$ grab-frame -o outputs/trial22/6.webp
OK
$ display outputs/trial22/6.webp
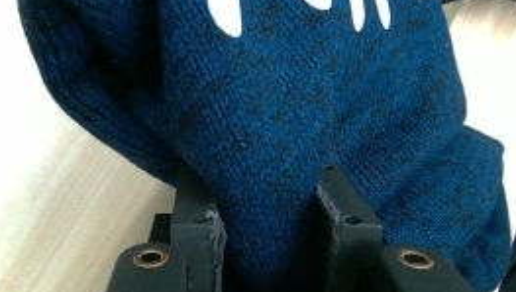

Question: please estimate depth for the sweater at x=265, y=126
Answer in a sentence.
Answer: In this image, the depth of the sweater at x=265, y=126 is roughly 3 inches.

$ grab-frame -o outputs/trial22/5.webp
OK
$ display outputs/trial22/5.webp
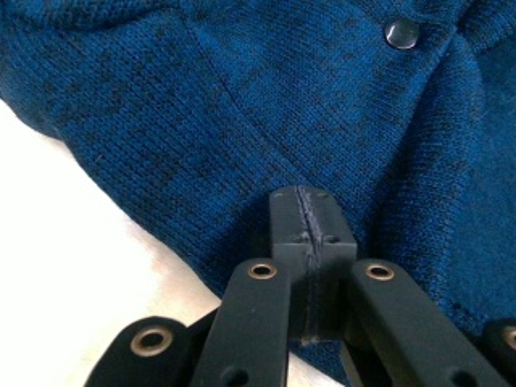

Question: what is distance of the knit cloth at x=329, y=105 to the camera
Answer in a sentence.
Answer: By my estimate, the knit cloth at x=329, y=105 is 4 inches from the camera.

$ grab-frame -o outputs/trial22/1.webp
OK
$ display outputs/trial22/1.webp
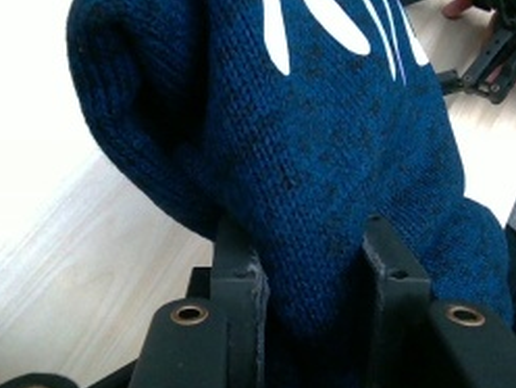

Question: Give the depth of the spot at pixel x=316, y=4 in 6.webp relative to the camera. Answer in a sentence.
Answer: From where the picture was taken, the spot at pixel x=316, y=4 in 6.webp is about 4 inches away.

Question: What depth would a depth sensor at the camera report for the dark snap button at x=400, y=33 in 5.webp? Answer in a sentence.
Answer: The image puts the dark snap button at x=400, y=33 in 5.webp at a depth of 5 inches.

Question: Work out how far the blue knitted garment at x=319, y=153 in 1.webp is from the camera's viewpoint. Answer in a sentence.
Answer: The distance between the lens and the blue knitted garment at x=319, y=153 in 1.webp is 3 inches.

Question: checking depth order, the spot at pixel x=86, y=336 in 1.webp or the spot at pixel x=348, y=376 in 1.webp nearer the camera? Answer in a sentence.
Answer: The nearer to the camera, of the spot at pixel x=86, y=336 in 1.webp and the spot at pixel x=348, y=376 in 1.webp, is the spot at pixel x=348, y=376 in 1.webp.

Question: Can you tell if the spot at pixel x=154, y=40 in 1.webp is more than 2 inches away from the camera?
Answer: Yes

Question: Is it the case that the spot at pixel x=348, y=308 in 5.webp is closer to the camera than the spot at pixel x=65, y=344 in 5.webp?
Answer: Yes

